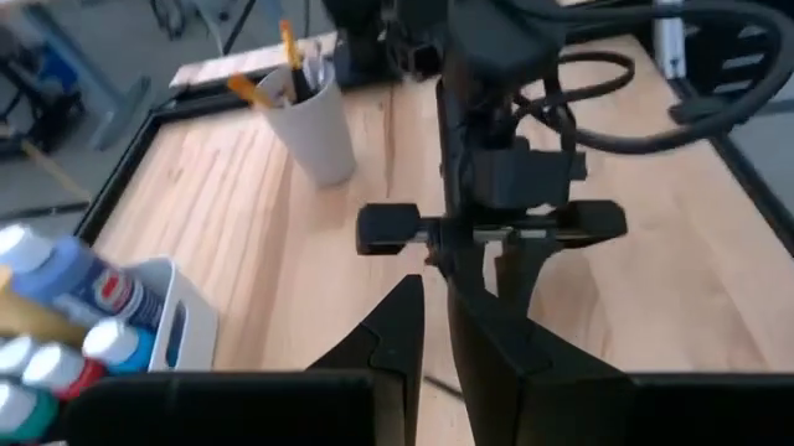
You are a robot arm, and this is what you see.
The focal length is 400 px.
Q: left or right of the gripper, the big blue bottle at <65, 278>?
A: left
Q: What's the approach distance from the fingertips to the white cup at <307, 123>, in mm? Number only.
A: 325
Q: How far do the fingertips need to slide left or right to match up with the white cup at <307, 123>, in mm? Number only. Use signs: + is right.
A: -107
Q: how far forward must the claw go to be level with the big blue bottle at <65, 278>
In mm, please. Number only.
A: 156
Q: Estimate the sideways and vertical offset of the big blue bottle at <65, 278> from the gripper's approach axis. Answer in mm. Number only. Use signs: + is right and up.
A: (-249, -76)
